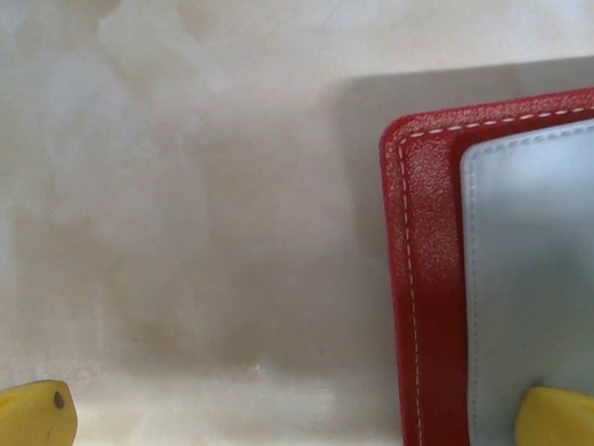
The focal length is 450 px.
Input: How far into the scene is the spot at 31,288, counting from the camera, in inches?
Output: 4
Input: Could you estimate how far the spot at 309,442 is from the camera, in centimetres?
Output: 10
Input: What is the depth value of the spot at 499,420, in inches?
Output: 4
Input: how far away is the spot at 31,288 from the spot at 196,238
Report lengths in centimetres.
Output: 4
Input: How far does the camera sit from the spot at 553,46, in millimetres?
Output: 82
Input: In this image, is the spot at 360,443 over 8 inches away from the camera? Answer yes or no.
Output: no
